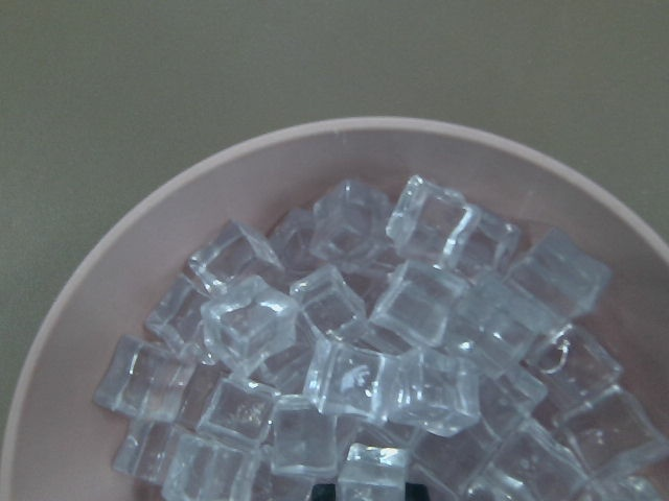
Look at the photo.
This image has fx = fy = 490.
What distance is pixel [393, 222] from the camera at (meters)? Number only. 0.157
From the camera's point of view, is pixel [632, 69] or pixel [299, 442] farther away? pixel [632, 69]
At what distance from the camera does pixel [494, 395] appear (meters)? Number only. 0.159
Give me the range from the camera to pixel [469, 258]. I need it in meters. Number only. 0.157
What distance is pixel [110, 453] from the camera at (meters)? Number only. 0.165
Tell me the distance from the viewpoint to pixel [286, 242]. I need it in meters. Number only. 0.165
